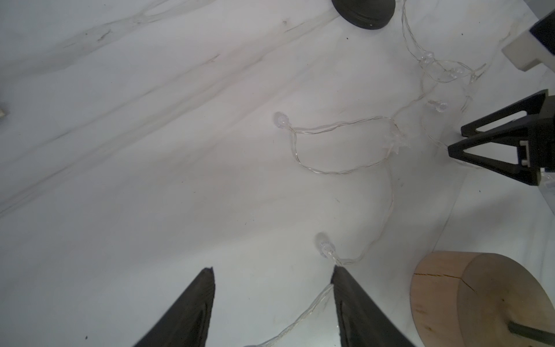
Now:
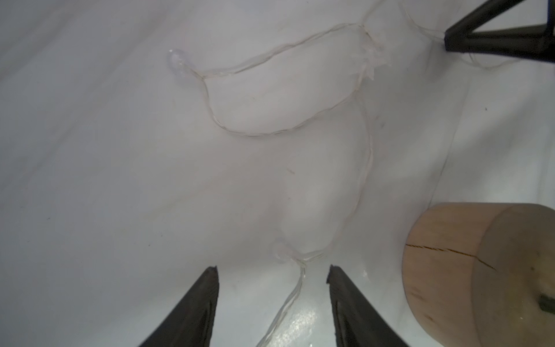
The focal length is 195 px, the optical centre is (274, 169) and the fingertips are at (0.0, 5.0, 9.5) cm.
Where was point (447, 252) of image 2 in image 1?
[443, 277]
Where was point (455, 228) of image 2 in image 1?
[449, 262]
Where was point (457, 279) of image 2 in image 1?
[448, 293]
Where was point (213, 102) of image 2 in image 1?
[297, 147]
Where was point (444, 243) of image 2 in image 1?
[441, 271]
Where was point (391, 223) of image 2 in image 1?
[404, 255]
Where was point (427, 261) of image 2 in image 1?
[429, 283]
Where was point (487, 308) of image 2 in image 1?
[468, 315]
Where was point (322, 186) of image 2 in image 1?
[357, 215]
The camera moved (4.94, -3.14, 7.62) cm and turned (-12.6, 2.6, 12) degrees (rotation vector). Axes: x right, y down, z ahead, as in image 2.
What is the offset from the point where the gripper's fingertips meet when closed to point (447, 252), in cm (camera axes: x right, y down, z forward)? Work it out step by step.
Match in image 1: (443, 277)
Lens distortion: small
With the camera's turn undone = (443, 277) rotated by (12.6, -2.6, -12) degrees = (430, 192)
Parallax in y = 192 - 252 = -60 px
Pixels from centre = 192 - 169 = 23 px
Depth = (focal length · move down - pixels from centre · move ahead) / parallax = (195 · (-3.14) - 23 · 7.62) / (-60) = (-612.3 - 175.26) / (-60) = -787.56 / (-60) = 13.1 cm
Right of the camera ≈ 11.7 cm
Down from the camera ≈ 5.3 cm
From the fingertips = (right, down, depth) - fingertips = (11.7, 5.3, 13.1) - (0.0, 5.0, 9.5) = (11.7, 0.3, 3.6) cm
Between the fingers? no
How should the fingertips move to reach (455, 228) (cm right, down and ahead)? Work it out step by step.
Match in image 1: (449, 262)
Lens distortion: small, but non-square pixels can throw off triangulation
Estimated depth ≈ 12.8 cm
Right of the camera ≈ 11.9 cm
Down from the camera ≈ 3.7 cm
From the fingertips = (right, down, depth) - fingertips = (11.9, 3.7, 12.8) - (0.0, 5.0, 9.5) = (11.9, -1.3, 3.3) cm
Between the fingers? no
